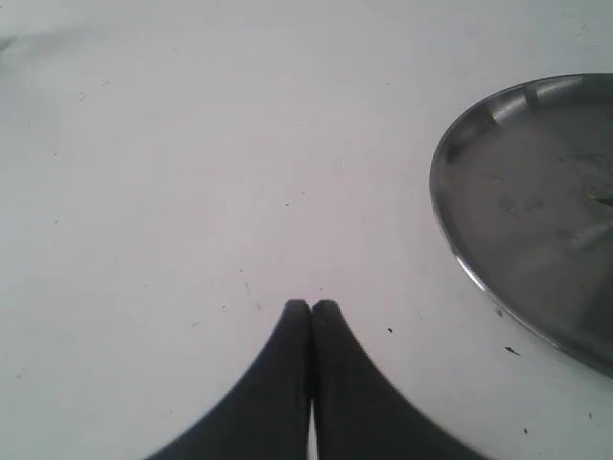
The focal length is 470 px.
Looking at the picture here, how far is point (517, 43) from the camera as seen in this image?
1.472 ft

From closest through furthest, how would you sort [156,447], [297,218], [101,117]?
1. [156,447]
2. [297,218]
3. [101,117]

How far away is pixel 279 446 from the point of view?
0.200 feet

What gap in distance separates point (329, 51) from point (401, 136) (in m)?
0.154

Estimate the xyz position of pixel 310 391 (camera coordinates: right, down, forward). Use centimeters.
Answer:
(0.1, 3.5, 9.2)

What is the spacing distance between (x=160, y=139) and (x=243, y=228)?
12.5 cm

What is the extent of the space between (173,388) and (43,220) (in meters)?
0.160

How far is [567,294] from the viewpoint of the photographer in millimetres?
247

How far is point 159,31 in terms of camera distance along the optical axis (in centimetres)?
51.7

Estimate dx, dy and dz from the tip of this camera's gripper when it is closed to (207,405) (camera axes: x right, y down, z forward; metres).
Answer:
(-0.048, 0.062, 0.106)

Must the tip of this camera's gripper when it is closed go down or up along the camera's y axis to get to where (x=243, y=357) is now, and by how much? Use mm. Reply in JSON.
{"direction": "down", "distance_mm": 44}

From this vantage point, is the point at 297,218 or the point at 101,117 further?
the point at 101,117

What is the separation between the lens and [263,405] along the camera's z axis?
0.072 m

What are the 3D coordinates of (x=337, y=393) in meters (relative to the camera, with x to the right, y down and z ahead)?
(0.005, 0.030, 0.076)

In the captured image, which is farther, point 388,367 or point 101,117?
point 101,117

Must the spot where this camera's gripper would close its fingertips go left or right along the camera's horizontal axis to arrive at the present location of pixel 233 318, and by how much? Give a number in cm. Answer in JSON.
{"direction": "left", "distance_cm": 4.0}

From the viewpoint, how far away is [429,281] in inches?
10.39

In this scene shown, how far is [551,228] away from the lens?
10.95 inches

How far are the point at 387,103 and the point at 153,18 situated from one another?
314 mm

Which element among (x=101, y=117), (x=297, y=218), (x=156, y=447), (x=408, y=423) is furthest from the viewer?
(x=101, y=117)

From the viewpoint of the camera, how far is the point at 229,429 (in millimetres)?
66

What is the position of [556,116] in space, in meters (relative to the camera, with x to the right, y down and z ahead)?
(0.184, -0.068, 0.349)

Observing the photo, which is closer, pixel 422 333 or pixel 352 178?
pixel 422 333

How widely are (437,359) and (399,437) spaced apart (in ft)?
0.594

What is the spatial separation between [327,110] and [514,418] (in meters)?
0.260

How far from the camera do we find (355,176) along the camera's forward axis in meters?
0.329

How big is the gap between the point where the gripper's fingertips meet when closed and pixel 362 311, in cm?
13.8
